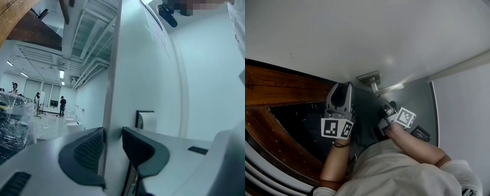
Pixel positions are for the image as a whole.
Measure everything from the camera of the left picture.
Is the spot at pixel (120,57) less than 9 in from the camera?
Yes
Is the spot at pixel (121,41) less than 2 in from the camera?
No
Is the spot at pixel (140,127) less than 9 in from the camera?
Yes
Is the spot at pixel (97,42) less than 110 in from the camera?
Yes
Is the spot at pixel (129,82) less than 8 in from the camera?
Yes
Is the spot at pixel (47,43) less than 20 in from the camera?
No
